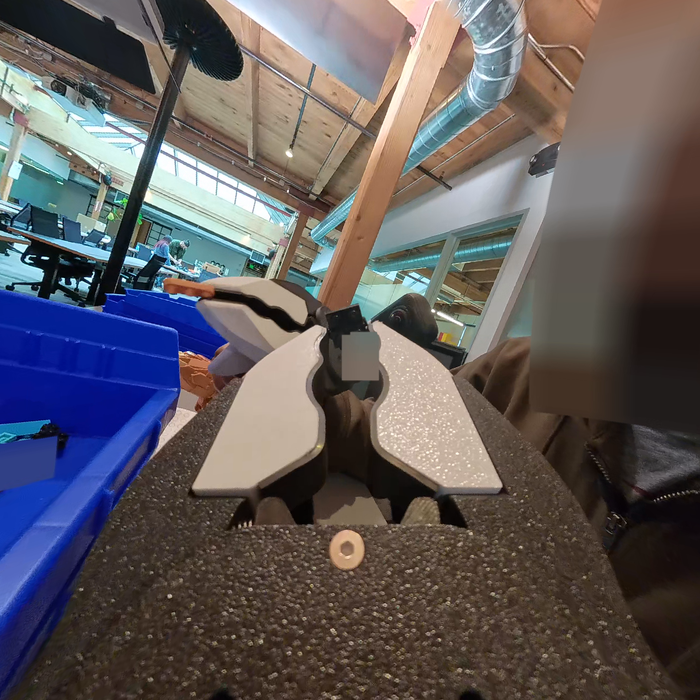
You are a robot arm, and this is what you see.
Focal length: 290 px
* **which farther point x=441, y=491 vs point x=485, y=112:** point x=485, y=112
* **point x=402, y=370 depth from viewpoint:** 4 in
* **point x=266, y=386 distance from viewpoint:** 4 in
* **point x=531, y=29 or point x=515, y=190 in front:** point x=531, y=29
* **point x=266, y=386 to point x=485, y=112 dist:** 98 in
